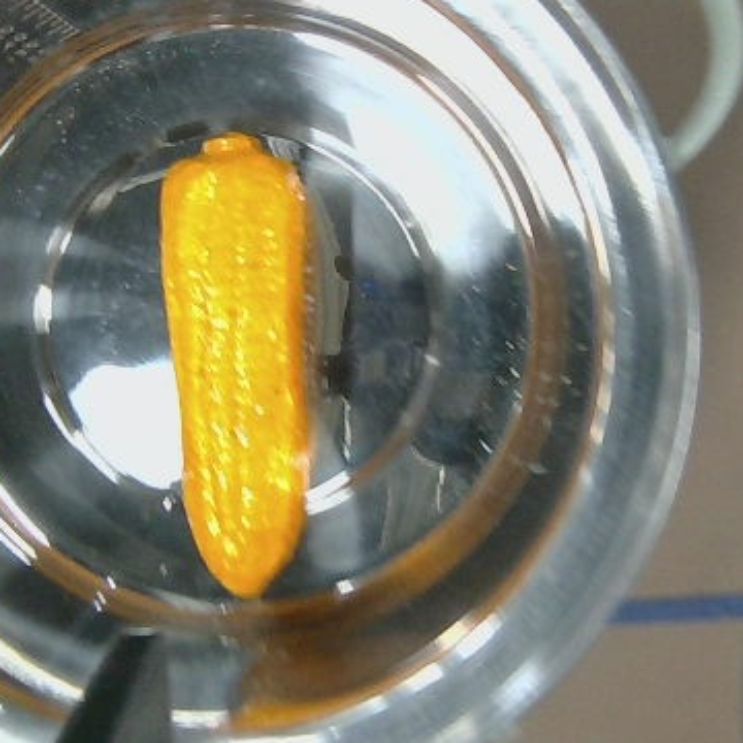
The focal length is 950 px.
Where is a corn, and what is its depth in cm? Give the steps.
Location: (234, 201)
Edges: (235, 135), (235, 593)
Span in pixels = 593 - 135 = 458 px
Actual span ≈ 13.7 cm
Depth = focal length · actual span / span in pixels = 950 · 13.7 / 458 = 28.4 cm
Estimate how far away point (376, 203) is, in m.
0.309
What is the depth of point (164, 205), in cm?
27.4
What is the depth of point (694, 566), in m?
0.355
